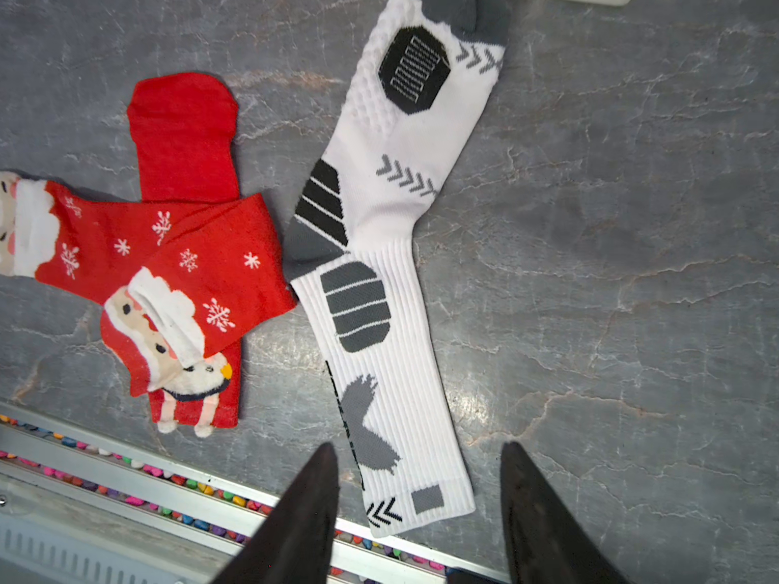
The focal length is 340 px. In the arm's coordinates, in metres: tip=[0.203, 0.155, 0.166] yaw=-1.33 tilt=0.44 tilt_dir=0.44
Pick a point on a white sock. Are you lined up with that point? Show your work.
White sock: at (429, 65)
Going straight down, the gripper lands at: (437, 336)
Gap right in the picture ≈ -0.008 m
Gap up in the picture ≈ 0.176 m
Picture right, in the arm's axes = (cos(yaw), sin(yaw)) = (cos(-1.33), sin(-1.33)) = (0.238, -0.971)
Picture up, in the arm's axes = (-sin(yaw), cos(yaw)) = (0.971, 0.238)
Move = gap right · picture right + gap up · picture up = -0.008 · (0.238, -0.971) + 0.176 · (0.971, 0.238) = (0.169, 0.050) m
New position = tip + move = (0.203, 0.155) + (0.169, 0.050) = (0.372, 0.205) m
Length of the move = √(0.169² + 0.050²) = 0.176 m
Lined up (within 0.02 m)? 0.176 ≥ 0.02, so no
